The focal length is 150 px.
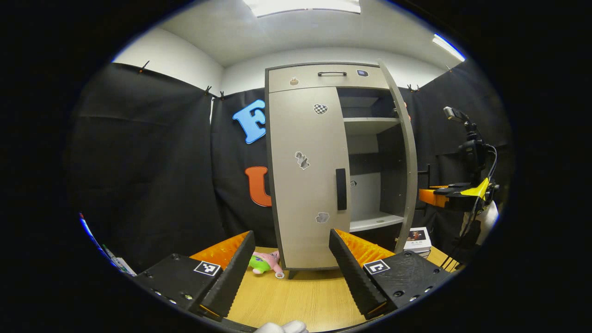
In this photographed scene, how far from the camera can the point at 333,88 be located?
44.2 cm

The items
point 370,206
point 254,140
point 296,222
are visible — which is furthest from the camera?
point 254,140

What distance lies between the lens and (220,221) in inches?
35.45

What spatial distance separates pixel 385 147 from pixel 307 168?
39.1 cm

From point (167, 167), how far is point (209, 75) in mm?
1207

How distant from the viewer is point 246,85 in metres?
1.177

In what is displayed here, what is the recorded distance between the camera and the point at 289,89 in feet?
1.486

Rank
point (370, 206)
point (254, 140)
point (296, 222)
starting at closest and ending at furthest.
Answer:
point (296, 222) < point (370, 206) < point (254, 140)

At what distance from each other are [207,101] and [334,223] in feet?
3.681

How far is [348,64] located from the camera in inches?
16.81

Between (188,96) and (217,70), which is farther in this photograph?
(217,70)

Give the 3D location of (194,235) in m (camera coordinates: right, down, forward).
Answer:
(-0.597, 0.455, 0.657)

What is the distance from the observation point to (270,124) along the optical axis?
1.512 feet

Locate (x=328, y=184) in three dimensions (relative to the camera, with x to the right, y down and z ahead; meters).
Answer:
(0.107, 0.057, 0.455)

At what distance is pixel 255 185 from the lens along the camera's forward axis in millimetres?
908

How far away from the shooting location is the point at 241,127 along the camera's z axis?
913mm

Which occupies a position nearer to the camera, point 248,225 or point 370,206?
point 370,206

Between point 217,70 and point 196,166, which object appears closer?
point 196,166

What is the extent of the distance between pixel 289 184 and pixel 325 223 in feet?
0.633

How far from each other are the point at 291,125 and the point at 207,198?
76.4 cm

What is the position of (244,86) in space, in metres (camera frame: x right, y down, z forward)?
(-0.487, -0.919, 1.180)

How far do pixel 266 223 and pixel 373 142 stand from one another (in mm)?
843

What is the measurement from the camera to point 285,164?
0.461 meters
